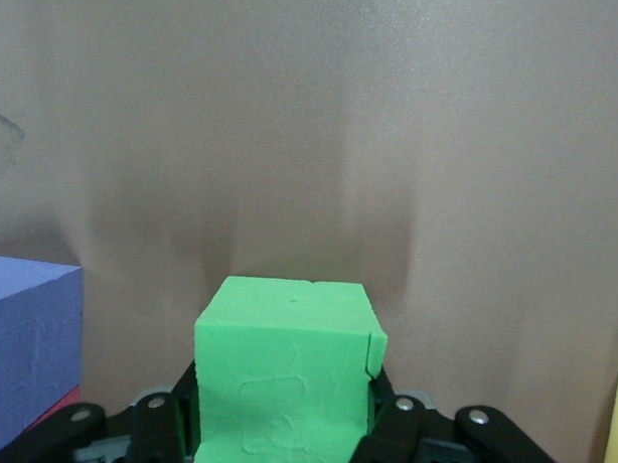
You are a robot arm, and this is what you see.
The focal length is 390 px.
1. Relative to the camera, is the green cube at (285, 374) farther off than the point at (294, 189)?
Nope
